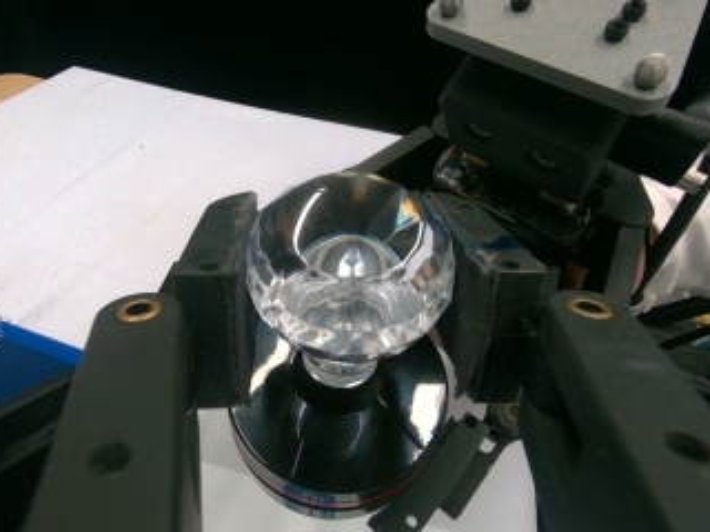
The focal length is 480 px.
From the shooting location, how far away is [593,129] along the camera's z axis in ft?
0.392

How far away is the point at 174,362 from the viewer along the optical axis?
0.064 m

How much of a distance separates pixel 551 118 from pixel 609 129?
0.043ft

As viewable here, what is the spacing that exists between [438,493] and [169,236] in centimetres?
27.2

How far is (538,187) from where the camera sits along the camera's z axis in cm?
14.6

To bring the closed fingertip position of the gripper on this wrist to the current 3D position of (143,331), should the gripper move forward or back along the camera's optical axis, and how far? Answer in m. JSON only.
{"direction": "back", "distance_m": 0.038}

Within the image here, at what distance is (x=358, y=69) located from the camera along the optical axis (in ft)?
2.423

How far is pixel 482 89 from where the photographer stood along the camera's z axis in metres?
0.129

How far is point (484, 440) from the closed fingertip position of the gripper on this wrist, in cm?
6.6

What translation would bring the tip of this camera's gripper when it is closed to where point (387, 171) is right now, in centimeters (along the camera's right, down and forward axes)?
(1.5, -2.8, 6.0)

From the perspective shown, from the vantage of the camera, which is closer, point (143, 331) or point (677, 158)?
point (143, 331)

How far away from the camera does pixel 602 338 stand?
0.071 meters

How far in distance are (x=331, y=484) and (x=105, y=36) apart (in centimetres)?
105.3

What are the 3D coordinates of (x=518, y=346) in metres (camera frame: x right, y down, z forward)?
(0.027, 0.014, 0.083)

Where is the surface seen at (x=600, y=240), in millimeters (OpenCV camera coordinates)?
(73, -8, 151)

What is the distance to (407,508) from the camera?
4.51 inches

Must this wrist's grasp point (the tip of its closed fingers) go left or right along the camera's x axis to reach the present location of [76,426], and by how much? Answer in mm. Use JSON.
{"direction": "left", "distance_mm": 28}

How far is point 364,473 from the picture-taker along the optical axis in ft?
0.353

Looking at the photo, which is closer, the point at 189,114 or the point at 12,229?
the point at 12,229

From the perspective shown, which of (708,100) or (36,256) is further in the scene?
(36,256)

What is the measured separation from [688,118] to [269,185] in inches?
12.48

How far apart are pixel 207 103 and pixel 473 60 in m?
0.434

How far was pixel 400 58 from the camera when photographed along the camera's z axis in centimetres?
71.2

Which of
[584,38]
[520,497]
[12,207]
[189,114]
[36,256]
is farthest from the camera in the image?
[189,114]

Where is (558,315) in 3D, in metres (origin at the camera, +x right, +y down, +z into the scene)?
(0.030, 0.007, 0.074)

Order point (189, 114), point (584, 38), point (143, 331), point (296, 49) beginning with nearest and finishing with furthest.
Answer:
1. point (143, 331)
2. point (584, 38)
3. point (189, 114)
4. point (296, 49)

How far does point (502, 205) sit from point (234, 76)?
77.7cm
